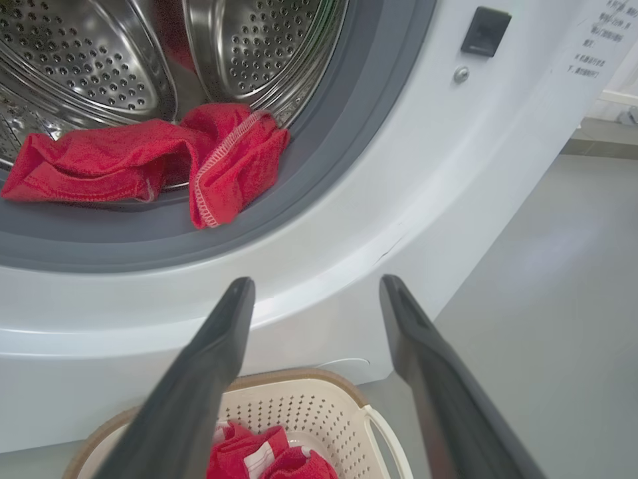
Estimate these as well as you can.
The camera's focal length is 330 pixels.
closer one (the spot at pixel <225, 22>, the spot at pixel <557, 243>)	spot at pixel <225, 22>
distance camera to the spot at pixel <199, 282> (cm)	25.3
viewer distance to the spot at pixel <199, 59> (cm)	45.9
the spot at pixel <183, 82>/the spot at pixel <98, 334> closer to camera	spot at pixel <98, 334>
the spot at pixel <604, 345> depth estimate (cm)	66.2
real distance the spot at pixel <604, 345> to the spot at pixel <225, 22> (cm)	92.9
